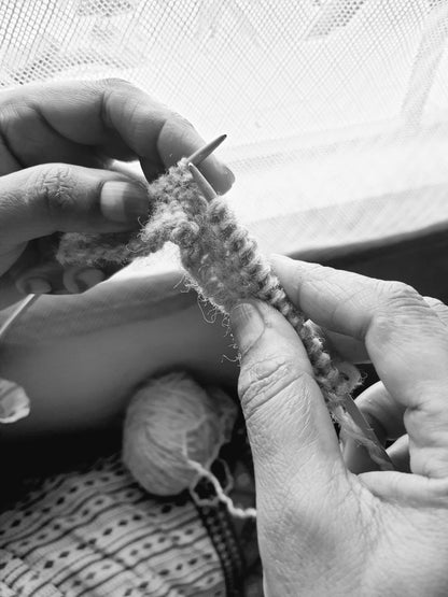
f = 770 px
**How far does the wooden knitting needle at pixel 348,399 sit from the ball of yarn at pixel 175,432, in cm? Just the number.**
15.6

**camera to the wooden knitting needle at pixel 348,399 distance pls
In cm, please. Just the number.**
26.0

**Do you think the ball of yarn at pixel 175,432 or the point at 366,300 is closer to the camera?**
point at 366,300

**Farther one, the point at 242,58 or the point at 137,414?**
point at 137,414

